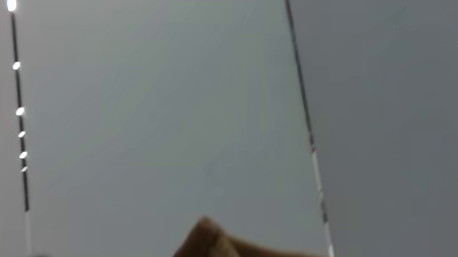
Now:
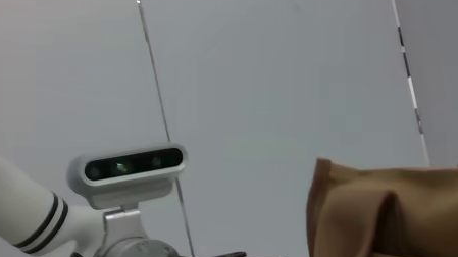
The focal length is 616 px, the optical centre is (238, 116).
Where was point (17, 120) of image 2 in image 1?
out of view
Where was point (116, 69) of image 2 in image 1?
out of view
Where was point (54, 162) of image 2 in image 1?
out of view
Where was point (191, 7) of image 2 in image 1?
[84, 167]
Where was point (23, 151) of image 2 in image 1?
out of view
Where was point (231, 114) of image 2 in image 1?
out of view
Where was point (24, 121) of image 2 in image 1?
out of view
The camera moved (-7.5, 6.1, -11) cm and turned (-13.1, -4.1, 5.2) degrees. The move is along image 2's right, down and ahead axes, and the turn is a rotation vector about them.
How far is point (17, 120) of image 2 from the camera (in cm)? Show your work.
Same point in image 1: out of view, so can't triangulate
Depth by eye ≈ 87.9 cm
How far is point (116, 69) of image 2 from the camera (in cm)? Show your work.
Same point in image 1: out of view, so can't triangulate
Depth by eye ≈ 91.7 cm
